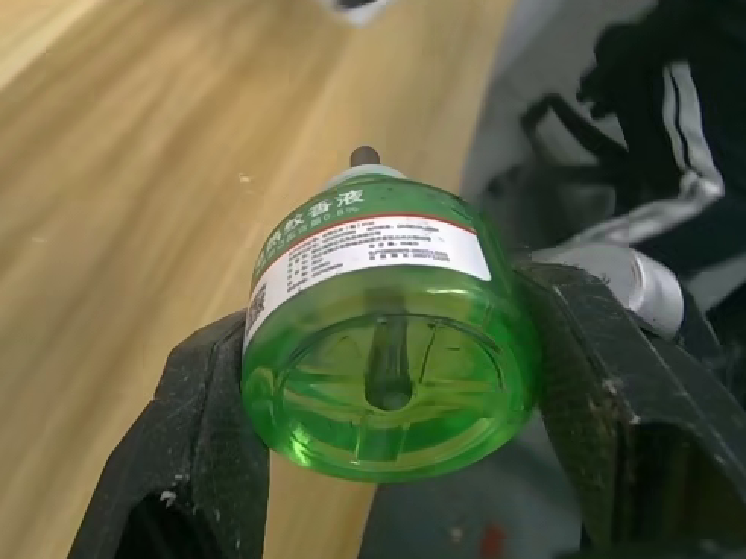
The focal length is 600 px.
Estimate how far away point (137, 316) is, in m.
0.276
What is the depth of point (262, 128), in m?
0.360
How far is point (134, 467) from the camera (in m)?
0.065
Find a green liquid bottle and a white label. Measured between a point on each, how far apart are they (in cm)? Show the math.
Green liquid bottle: at (382, 330), depth ≈ 7.9 cm
White label: at (376, 233), depth ≈ 8.3 cm
Difference across the image ≈ 1.3 cm
Depth difference = 8.3 - 7.9 = 0.4 cm
Total distance = √(difference across the image² + depth difference²) = √(1.3² + 0.4²) = 1.4 cm
